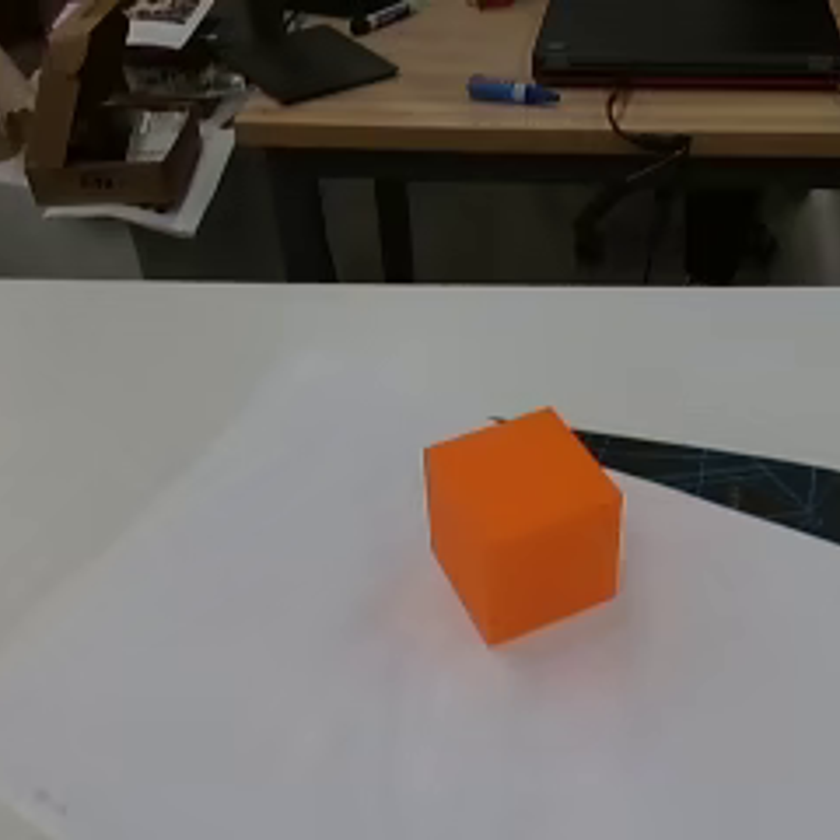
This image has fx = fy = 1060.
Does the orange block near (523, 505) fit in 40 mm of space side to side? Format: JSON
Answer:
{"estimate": false}
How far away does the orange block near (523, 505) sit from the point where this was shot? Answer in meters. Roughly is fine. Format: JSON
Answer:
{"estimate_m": 0.34}
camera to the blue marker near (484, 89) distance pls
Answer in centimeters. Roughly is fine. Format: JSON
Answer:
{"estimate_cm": 125}
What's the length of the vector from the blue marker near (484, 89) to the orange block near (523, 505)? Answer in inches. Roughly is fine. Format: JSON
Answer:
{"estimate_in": 39}
